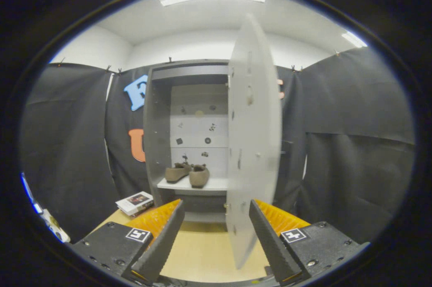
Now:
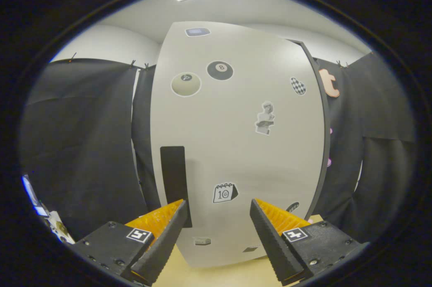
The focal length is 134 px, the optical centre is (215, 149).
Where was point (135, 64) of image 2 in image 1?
[110, 69]
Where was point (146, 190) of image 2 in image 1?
[119, 183]
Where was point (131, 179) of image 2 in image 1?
[105, 173]
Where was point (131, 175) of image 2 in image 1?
[105, 169]
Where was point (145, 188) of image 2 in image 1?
[117, 180]
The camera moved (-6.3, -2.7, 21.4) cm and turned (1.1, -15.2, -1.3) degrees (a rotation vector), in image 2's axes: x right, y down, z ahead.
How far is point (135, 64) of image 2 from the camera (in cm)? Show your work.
Match in image 1: (110, 69)
Lens distortion: too large to triangulate
Depth ≈ 85.9 cm
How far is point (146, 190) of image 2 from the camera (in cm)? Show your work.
Match in image 1: (119, 183)
Lens distortion: too large to triangulate
Depth ≈ 97.9 cm
